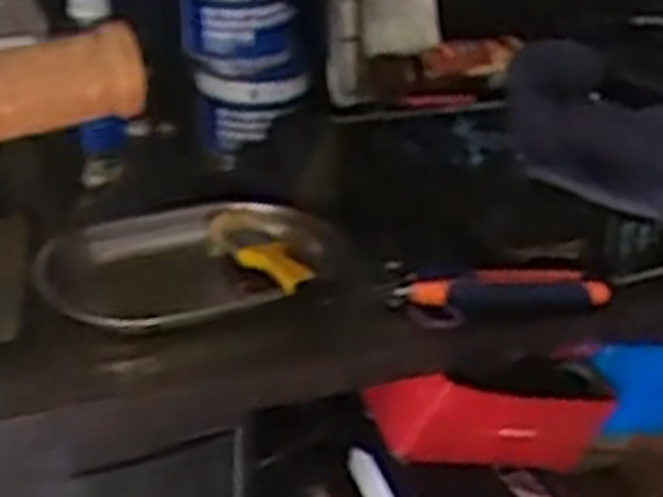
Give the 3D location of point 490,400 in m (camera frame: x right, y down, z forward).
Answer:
(0.125, 0.121, 0.983)

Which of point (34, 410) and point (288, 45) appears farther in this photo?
point (288, 45)

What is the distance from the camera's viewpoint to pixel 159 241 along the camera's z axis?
2.969 feet

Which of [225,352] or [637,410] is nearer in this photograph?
[225,352]

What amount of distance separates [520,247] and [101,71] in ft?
1.585

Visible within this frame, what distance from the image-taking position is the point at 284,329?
803 mm

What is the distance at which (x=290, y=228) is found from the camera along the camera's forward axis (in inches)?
35.70

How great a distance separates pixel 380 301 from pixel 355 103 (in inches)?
9.94

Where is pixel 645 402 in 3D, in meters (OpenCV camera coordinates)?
(0.277, 0.137, 1.109)

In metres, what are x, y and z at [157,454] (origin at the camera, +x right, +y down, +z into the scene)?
(-0.107, 0.127, 0.751)

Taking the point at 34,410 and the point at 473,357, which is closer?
the point at 34,410

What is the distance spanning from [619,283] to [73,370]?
38.2 cm

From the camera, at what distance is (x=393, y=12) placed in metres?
1.060

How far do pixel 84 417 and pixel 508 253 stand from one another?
0.326 metres

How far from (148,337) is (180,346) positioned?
21 millimetres

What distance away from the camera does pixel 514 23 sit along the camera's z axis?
110.5cm

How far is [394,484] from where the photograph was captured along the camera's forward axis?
3.164ft

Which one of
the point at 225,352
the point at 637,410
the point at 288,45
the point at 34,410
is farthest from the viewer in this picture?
the point at 637,410

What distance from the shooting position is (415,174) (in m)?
0.944

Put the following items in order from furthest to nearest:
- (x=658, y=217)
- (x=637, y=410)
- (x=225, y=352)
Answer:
(x=637, y=410), (x=658, y=217), (x=225, y=352)

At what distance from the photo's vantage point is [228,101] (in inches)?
40.28

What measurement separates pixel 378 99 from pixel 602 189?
0.231m

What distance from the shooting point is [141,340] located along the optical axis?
2.576 feet
